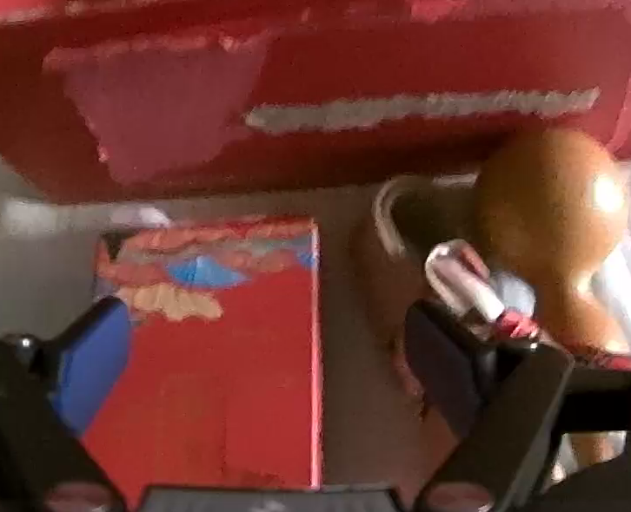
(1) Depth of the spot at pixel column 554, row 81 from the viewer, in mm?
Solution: 197 millimeters
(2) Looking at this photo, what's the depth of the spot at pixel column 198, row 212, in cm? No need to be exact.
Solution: 28 centimeters
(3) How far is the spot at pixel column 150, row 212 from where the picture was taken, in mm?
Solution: 280 millimeters
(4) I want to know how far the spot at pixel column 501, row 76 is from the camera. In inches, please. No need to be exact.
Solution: 8 inches
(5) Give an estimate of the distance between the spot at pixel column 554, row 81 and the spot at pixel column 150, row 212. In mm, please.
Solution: 177 millimeters
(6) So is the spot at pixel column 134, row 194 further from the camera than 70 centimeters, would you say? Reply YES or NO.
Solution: NO
